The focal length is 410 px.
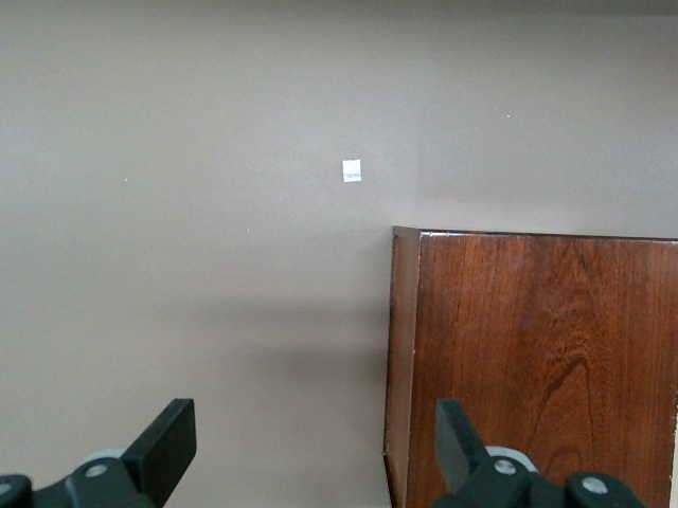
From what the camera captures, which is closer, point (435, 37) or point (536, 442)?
point (536, 442)

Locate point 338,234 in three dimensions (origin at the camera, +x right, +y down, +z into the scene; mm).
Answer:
(-5, -34, 575)

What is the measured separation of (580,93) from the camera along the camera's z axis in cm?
56.0

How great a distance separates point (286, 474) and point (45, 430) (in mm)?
360

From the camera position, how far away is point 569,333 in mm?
377

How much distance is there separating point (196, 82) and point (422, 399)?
1.611ft

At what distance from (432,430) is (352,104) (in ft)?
1.37

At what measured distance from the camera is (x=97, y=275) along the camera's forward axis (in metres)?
0.58

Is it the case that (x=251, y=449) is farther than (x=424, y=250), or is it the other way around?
(x=251, y=449)

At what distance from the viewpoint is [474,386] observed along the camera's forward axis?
0.38 m

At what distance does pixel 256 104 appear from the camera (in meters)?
0.56

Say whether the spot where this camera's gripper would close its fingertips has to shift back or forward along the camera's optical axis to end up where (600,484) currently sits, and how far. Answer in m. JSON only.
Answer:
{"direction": "back", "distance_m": 0.070}

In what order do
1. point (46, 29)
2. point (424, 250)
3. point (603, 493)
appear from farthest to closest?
1. point (46, 29)
2. point (424, 250)
3. point (603, 493)

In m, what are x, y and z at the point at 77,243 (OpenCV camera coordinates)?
(-0.372, -0.021, 0.572)

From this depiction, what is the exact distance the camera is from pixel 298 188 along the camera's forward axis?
1.866ft

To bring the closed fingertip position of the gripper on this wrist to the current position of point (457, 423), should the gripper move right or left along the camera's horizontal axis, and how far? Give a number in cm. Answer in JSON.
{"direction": "right", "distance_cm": 4.6}

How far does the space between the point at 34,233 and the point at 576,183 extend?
2.508ft

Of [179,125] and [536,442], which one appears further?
[179,125]

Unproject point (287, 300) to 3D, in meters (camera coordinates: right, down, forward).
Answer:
(-0.077, 0.059, 0.582)

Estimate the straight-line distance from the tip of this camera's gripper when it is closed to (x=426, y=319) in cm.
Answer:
22.7

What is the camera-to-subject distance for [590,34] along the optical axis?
1.810ft

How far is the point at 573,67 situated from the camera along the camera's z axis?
1.825 feet

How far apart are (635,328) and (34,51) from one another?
0.79m

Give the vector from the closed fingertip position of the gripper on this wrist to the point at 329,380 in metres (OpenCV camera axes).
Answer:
(-0.007, 0.114, 0.429)

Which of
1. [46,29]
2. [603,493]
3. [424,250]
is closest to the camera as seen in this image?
[603,493]

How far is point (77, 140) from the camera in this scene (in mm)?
559

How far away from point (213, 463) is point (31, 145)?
51.8 cm
